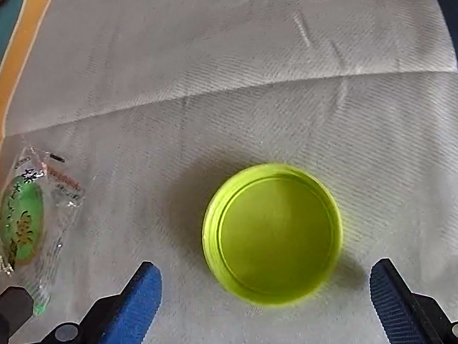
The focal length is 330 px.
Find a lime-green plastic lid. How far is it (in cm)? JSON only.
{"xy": [271, 235], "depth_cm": 13.6}
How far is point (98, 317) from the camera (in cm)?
7.9
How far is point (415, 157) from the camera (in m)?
0.13
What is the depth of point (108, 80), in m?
0.18
